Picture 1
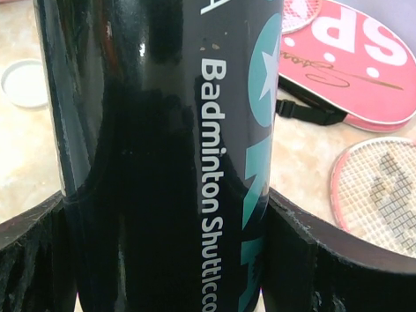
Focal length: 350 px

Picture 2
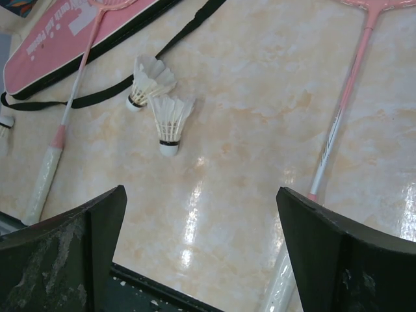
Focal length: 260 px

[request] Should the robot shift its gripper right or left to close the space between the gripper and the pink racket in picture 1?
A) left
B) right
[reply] B
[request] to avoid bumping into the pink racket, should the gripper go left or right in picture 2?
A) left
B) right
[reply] B
